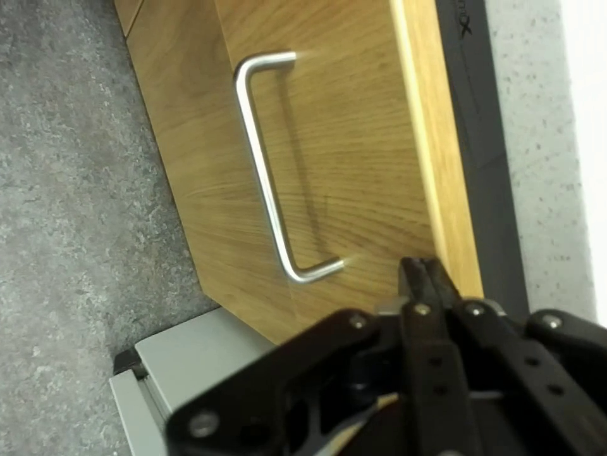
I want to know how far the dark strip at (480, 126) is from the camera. 172 millimetres
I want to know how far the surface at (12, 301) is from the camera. 825 millimetres
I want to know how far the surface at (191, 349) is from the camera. 790 millimetres
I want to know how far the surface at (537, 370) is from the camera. 92 millimetres
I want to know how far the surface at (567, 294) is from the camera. 159 millimetres
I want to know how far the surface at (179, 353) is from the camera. 792 millimetres
